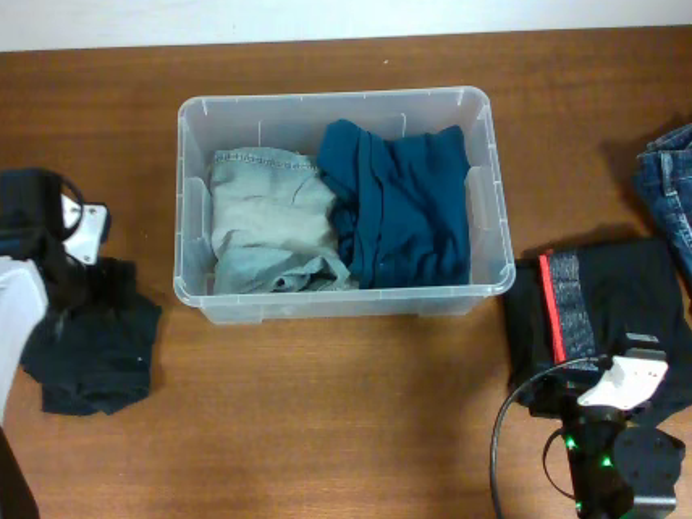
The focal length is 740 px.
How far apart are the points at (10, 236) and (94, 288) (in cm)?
17.8
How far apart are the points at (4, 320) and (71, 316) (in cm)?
25.2
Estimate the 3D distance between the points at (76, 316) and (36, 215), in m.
0.147
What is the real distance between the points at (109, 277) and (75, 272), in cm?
6.3
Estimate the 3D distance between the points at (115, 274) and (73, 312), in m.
0.060
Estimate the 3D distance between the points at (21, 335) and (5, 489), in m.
0.150
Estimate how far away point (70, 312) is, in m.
0.787
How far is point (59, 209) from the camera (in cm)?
71.6
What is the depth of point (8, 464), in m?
0.458
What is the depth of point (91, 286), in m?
0.783
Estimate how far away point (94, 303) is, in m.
0.790
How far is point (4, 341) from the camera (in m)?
0.531
